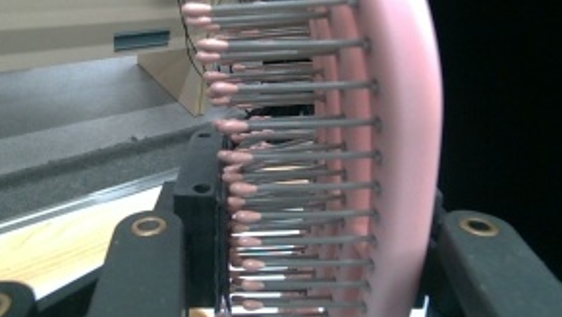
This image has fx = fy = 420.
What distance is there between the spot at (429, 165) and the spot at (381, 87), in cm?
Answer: 1.5 cm.
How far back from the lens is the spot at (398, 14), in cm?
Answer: 6.2 cm.
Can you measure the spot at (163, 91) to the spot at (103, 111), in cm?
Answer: 31.5 cm.
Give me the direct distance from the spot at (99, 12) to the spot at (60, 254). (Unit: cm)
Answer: 110.2 cm.
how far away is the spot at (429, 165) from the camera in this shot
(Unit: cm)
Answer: 7.0 cm.
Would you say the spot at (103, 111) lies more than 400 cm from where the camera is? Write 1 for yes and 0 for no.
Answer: 0
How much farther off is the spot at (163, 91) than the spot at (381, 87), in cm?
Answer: 183.8 cm.
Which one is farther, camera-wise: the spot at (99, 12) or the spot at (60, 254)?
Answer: The spot at (99, 12).
